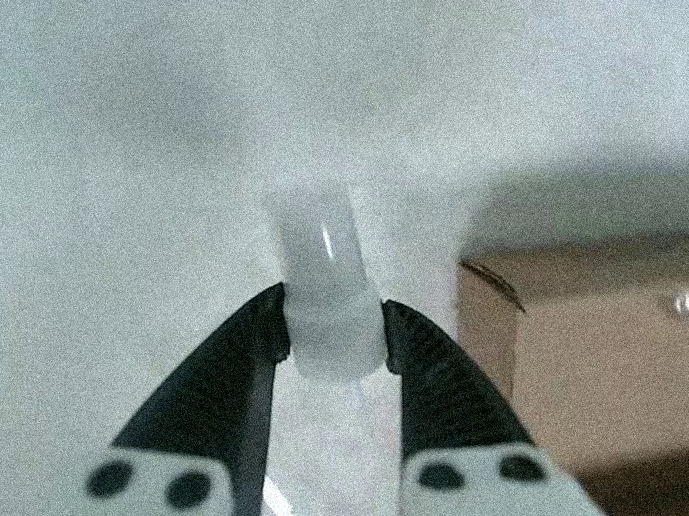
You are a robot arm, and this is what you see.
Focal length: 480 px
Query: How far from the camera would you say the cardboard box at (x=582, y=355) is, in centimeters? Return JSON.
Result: {"value_cm": 23.0}
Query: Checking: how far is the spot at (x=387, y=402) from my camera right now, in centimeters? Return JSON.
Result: {"value_cm": 21.5}
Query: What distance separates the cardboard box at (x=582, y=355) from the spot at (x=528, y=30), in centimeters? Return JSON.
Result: {"value_cm": 14.6}
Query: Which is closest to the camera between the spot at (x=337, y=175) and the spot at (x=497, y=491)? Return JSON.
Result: {"value": "spot at (x=497, y=491)"}
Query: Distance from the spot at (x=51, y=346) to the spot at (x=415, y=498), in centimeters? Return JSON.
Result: {"value_cm": 16.2}
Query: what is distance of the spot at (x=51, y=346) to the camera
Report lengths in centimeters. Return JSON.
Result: {"value_cm": 18.0}
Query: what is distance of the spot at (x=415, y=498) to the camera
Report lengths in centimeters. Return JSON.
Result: {"value_cm": 7.3}
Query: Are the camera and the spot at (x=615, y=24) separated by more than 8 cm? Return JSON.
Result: {"value": true}
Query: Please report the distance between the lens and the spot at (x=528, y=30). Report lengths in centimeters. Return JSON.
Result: {"value_cm": 18.0}
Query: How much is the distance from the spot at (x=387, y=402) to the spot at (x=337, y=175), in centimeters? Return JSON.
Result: {"value_cm": 10.3}
